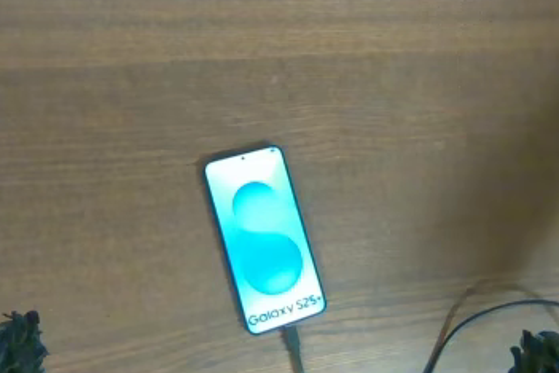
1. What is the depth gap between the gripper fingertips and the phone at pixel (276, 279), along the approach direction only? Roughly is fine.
12 inches.
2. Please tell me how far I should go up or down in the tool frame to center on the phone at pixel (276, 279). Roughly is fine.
Down by 9 inches.
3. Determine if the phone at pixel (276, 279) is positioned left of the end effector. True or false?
True.
